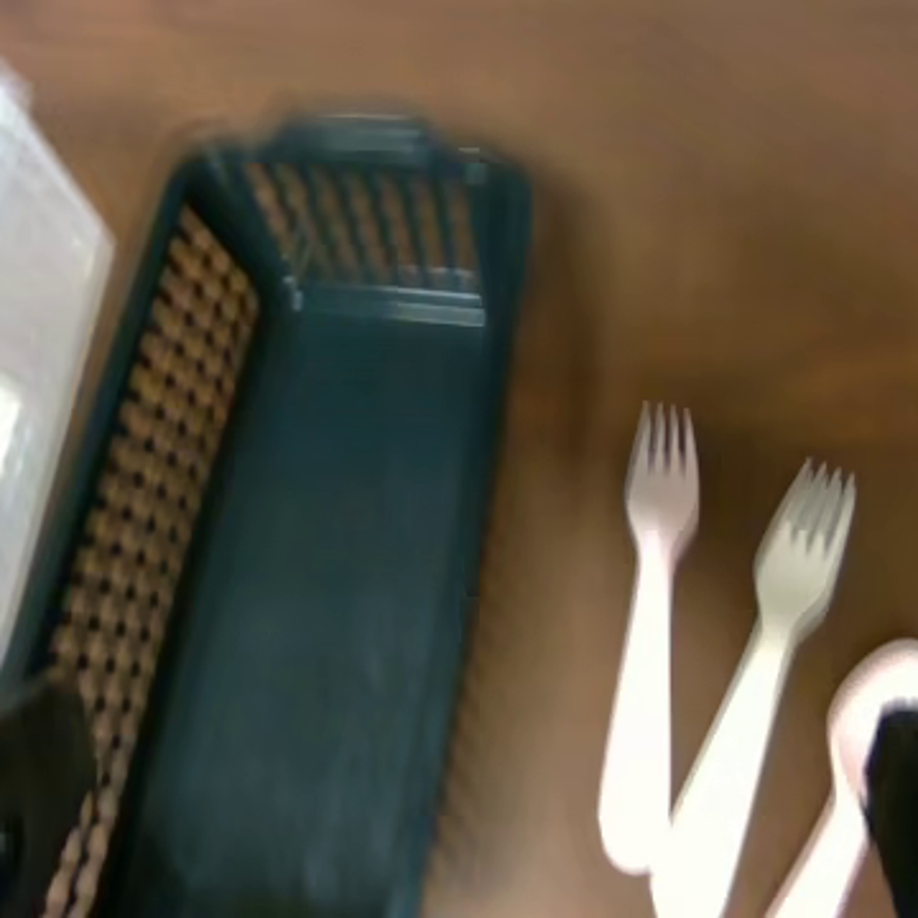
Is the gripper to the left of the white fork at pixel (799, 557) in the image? Yes.
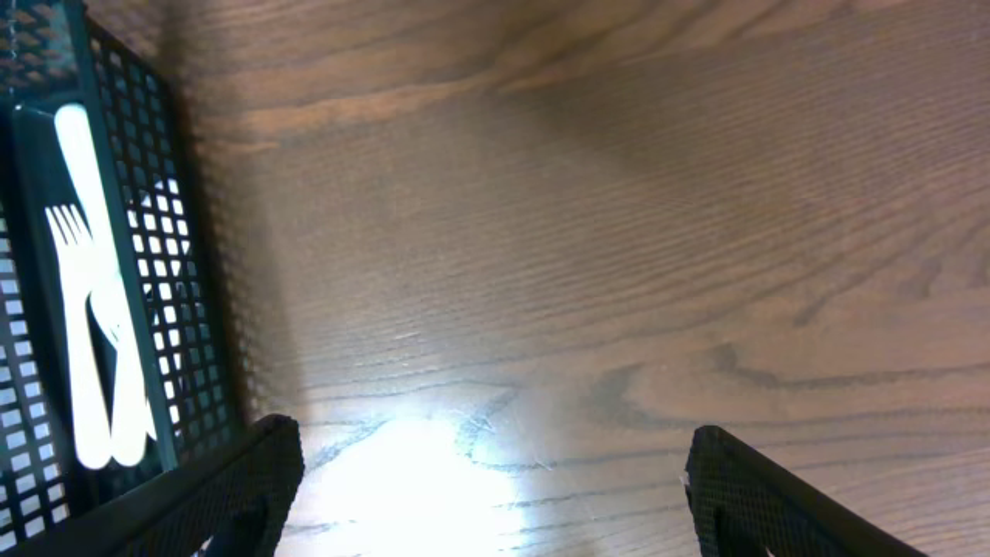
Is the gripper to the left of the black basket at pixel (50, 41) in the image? No.
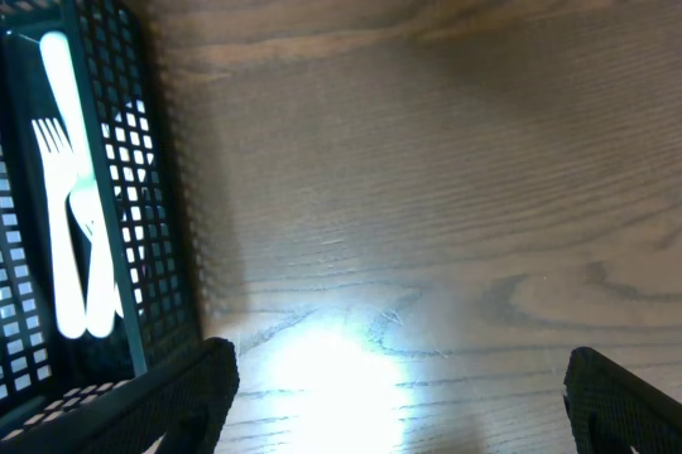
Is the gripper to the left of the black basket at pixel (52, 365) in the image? No.
